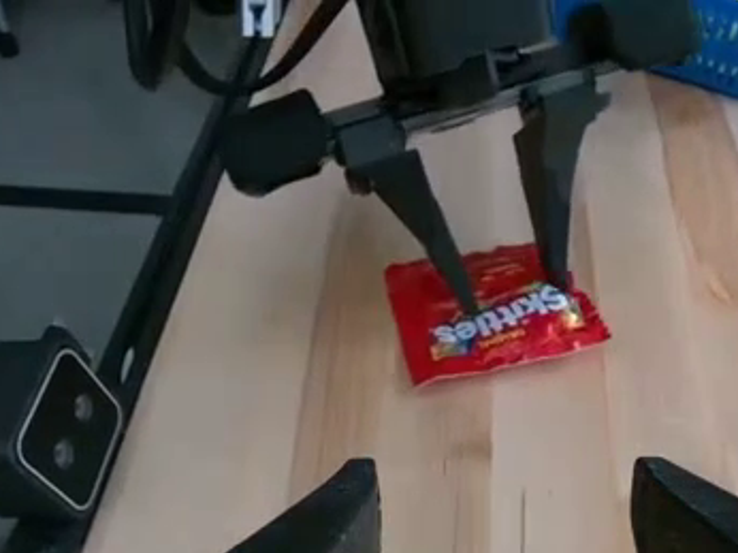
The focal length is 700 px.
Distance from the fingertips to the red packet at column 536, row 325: 18.4cm.
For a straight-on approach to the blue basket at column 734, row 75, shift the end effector 14.5cm right and 7.8cm up.
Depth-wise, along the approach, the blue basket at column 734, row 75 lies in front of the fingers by 33.3cm.
